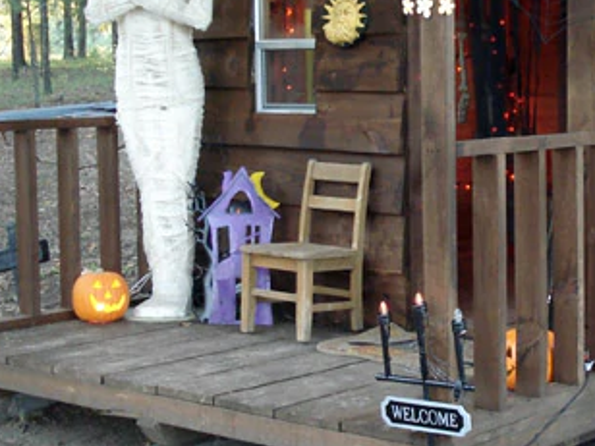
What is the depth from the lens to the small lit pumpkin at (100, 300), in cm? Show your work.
Opposite edges: (71, 298), (130, 297)
Real size parallel to the image plane ≈ 31.3 cm
Size in pixels = √((130 - 71)² + (298 - 297)²) = 59 px
Focal length ≈ 1260 px
Distance = focal length · real size / size in pixels = 1260 · 31.3 / 59 = 668.4 cm
